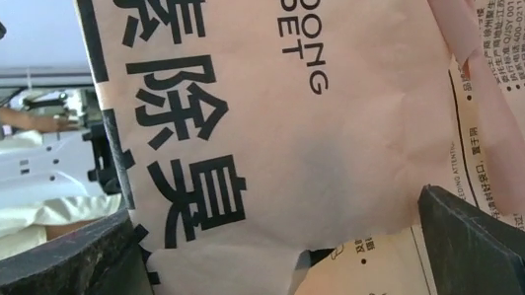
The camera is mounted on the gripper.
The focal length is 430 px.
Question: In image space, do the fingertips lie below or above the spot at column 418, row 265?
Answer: The fingertips appear above the spot at column 418, row 265 in the 2D image.

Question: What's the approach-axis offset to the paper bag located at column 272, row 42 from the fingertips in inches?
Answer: Around 0.4 in forward.

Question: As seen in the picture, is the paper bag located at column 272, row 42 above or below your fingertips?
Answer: In the picture, the paper bag located at column 272, row 42 is above the fingertips.

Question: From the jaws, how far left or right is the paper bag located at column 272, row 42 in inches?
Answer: It's 0.3 in left.

